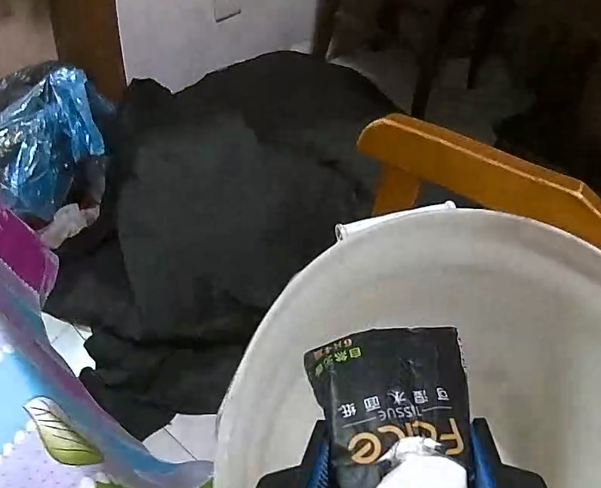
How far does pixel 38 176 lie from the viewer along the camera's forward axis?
0.75m

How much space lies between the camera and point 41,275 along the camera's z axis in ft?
1.71

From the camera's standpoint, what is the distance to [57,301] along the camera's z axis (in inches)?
33.17

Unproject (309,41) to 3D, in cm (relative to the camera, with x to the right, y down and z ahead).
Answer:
(0.1, -67.3, 143.1)

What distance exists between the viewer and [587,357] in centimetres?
24.2

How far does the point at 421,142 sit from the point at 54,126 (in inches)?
29.08

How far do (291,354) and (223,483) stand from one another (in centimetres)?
6.4

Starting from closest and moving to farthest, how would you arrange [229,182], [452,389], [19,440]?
[452,389] < [19,440] < [229,182]

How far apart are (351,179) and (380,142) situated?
535 mm

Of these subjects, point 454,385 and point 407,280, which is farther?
point 407,280

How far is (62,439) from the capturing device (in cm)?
17.2

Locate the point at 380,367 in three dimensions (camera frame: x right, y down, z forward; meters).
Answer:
(0.018, 0.029, 0.105)

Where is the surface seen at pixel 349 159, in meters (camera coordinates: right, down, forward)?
(0.088, -0.161, 0.866)

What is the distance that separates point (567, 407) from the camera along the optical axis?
267 mm

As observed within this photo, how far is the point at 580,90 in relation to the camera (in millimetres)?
873

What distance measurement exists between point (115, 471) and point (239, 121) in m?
0.79

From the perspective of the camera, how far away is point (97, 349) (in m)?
0.75

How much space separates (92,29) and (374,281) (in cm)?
101.4

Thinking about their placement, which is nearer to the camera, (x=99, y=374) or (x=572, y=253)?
(x=572, y=253)

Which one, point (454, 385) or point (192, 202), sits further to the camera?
point (192, 202)

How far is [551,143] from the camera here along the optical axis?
93.1 centimetres

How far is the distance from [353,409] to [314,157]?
79.7cm

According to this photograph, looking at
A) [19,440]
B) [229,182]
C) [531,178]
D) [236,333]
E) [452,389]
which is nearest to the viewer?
[452,389]
